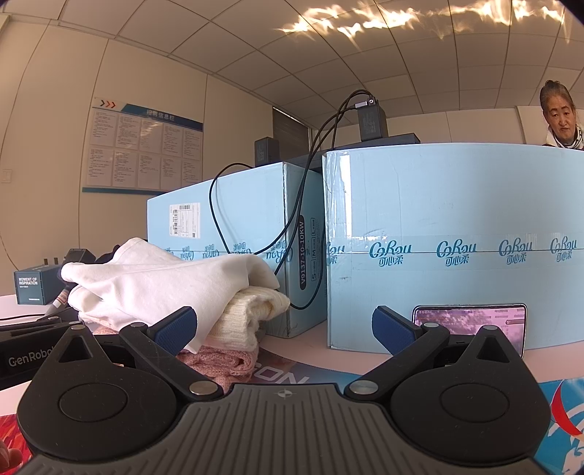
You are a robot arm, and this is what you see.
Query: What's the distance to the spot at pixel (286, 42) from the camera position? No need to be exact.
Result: About 207 centimetres from the camera.
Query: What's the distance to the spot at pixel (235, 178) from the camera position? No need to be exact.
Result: About 47 centimetres from the camera.
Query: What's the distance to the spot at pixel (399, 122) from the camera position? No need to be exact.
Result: About 370 centimetres from the camera.
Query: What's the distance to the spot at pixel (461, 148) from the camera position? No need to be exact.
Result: About 28 centimetres from the camera.
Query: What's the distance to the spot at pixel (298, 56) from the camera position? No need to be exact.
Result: About 231 centimetres from the camera.
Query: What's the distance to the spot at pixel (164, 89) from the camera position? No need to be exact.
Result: About 211 centimetres from the camera.
